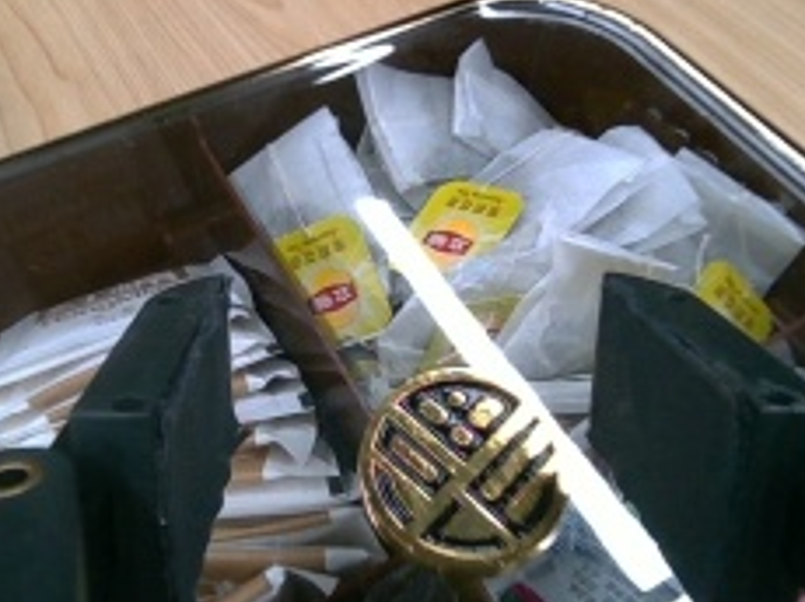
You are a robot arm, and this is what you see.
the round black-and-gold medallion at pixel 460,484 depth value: 0.116 m
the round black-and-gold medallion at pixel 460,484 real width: 0.031 m
